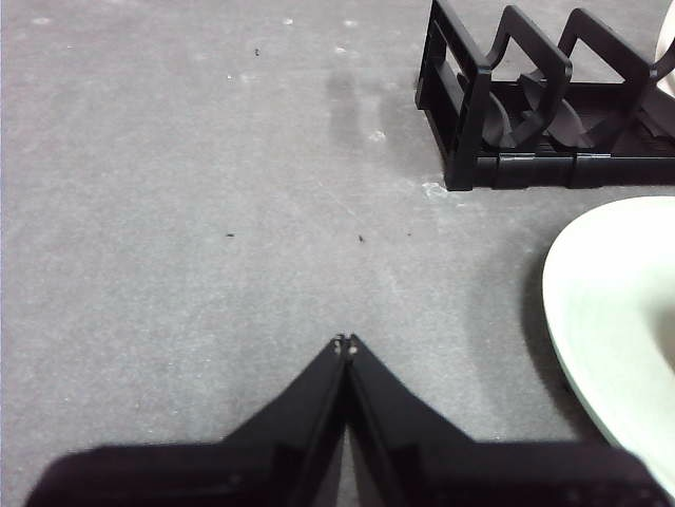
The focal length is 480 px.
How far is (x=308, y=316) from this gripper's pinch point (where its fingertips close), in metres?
0.11

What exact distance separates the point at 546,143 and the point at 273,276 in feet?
0.70

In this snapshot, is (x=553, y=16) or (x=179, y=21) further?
(x=553, y=16)

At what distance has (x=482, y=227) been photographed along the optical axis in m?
0.28

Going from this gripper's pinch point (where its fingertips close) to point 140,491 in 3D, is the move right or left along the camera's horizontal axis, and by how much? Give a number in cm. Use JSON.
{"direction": "left", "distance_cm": 2.3}

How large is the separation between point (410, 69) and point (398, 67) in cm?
1.2

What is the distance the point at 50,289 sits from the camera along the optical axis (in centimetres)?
23.5

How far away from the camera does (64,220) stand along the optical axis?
26.9 centimetres

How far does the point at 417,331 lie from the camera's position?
0.751ft

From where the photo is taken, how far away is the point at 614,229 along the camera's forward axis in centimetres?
25.5

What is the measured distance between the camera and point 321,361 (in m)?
0.11

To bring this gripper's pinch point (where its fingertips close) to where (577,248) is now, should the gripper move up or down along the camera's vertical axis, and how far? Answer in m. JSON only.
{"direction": "up", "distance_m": 0.032}

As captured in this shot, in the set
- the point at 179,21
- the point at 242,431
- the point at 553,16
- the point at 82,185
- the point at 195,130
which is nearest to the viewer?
the point at 242,431

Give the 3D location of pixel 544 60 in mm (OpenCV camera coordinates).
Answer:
(121, -117, 292)

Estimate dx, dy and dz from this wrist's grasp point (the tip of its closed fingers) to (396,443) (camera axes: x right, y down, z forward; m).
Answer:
(0.007, 0.001, -0.046)

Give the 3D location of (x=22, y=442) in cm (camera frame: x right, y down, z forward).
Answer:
(-12.3, 7.2, 18.3)

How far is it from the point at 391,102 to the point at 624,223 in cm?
20.0

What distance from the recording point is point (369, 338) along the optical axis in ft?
0.74

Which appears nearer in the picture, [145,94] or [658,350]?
[658,350]

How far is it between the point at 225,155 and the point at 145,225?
0.08 meters

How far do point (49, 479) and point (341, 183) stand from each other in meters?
0.27

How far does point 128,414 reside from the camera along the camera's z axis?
0.19 meters

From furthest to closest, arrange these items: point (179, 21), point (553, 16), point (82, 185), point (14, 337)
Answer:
point (553, 16) > point (179, 21) > point (82, 185) > point (14, 337)

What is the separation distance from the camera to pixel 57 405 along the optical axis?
0.636ft

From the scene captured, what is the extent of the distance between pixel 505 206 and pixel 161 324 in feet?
0.69

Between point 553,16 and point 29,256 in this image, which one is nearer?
point 29,256

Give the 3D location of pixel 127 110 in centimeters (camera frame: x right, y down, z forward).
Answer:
(-16.1, -10.6, 35.5)
